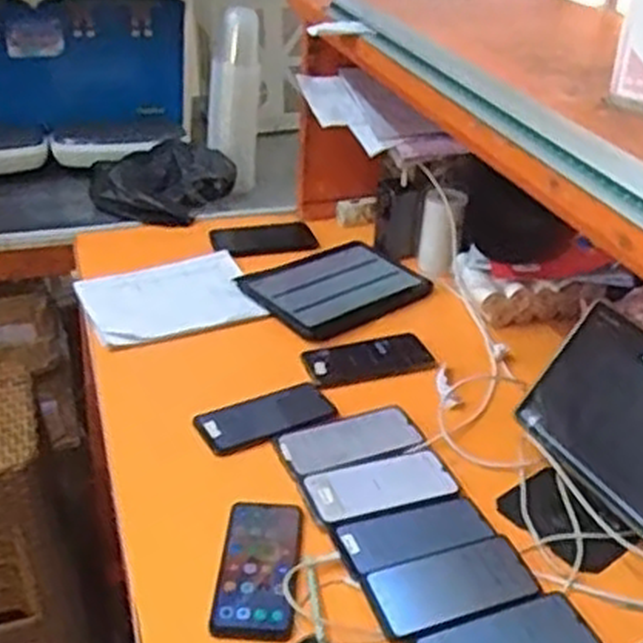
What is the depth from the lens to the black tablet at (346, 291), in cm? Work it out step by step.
Edge pixels: (237, 280), (432, 290)
Real size parallel to the image plane: about 29.4 cm
Size in the image = sqrt((432 - 237)^2 + (290 - 280)^2) = 195 px
Focal length: about 860 px
Depth = focal length * real size / size in the image = 860 * 29.4 / 195 = 129.7 cm
